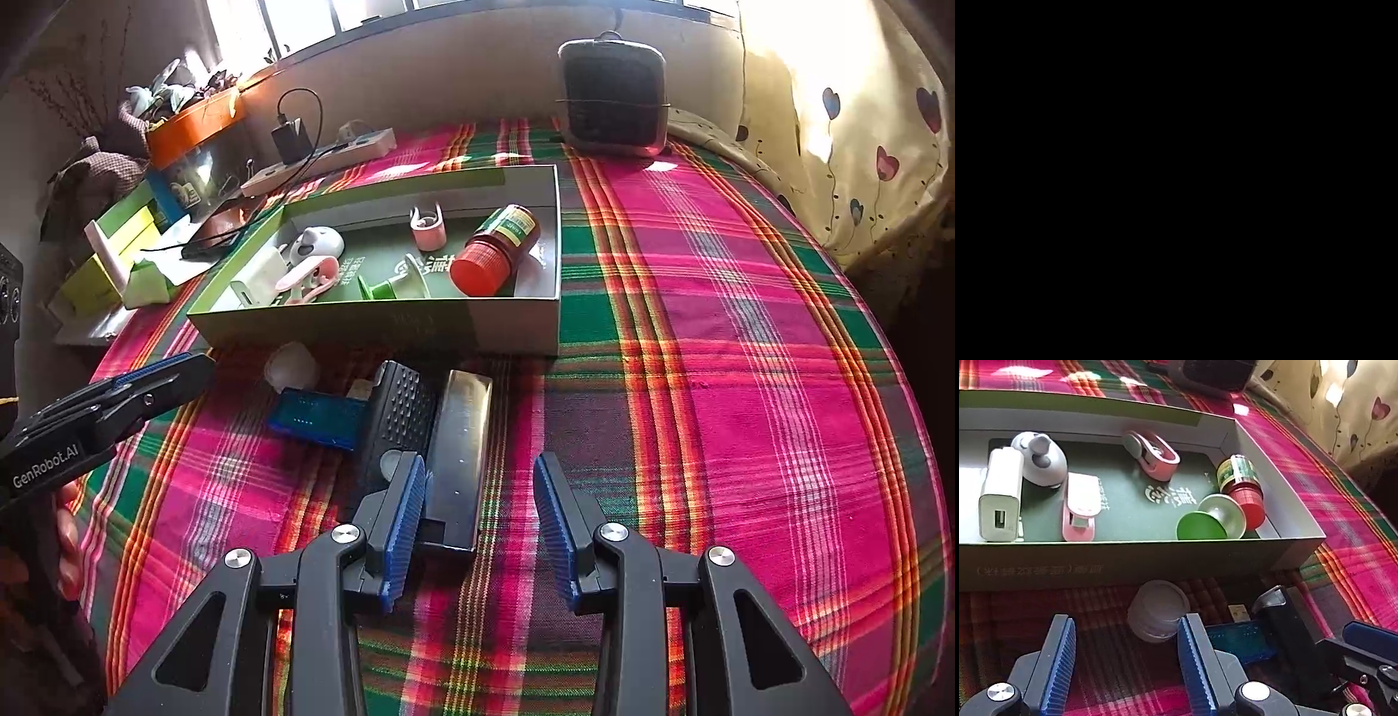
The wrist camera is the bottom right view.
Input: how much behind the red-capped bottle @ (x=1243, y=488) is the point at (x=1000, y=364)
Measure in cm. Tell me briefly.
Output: About 7.1 cm.
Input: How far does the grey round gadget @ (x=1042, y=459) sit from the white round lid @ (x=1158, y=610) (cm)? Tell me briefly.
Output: Close to 11.5 cm.
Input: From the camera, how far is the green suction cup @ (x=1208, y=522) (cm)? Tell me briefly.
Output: Somewhere near 19.8 cm.
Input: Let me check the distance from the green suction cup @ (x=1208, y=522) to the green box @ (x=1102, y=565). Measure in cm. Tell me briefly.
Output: It comes to 6.7 cm.
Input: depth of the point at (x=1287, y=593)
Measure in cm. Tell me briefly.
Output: The depth is 19.3 cm.
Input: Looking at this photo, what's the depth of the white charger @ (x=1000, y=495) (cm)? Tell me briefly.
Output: It's roughly 14.7 cm from the lens.
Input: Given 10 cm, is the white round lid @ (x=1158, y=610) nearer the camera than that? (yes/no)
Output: no
